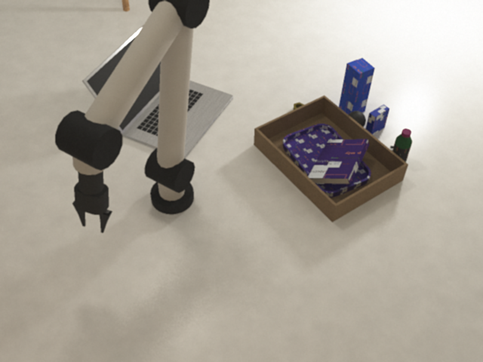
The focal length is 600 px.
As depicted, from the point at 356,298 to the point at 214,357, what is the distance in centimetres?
41.8

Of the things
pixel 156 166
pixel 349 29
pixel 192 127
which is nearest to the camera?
pixel 156 166

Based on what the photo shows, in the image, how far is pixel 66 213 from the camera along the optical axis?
1815 millimetres

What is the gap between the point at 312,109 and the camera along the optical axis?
6.867 feet

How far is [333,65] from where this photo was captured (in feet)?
7.633

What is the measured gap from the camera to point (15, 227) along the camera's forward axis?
1.777 meters

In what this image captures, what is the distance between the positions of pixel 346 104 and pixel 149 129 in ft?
2.268

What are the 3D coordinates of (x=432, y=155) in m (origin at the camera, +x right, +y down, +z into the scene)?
(0.634, -0.084, 2.012)

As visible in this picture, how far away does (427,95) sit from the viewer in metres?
2.221

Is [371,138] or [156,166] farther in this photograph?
[371,138]

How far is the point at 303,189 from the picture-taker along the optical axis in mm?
1878

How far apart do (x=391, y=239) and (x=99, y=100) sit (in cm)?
93.9

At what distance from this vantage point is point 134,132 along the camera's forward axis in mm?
2039

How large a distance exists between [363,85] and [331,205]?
1.633 feet

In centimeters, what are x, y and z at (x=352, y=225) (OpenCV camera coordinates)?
(33.0, 13.4, 180.7)

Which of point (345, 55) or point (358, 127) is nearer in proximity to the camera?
point (358, 127)

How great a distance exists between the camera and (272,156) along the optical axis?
1955 millimetres
